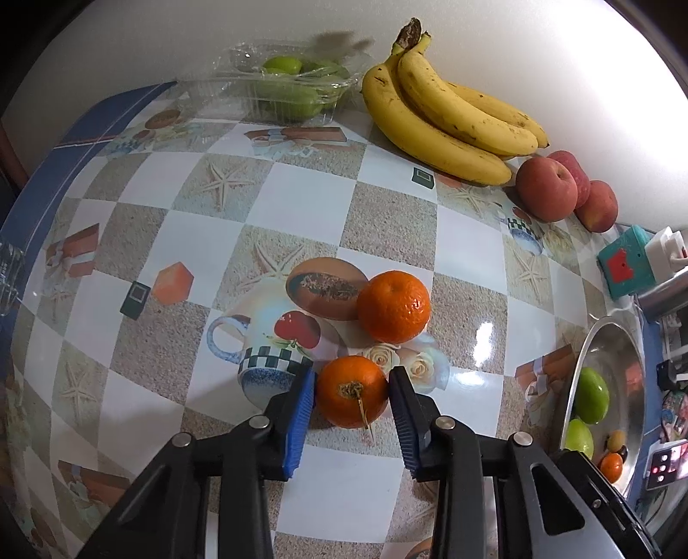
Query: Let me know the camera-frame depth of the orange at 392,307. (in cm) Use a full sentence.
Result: The camera sees the orange at 392,307 at a depth of 13.0 centimetres.
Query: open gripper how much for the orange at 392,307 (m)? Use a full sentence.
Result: The width across the orange at 392,307 works out to 0.039 metres.
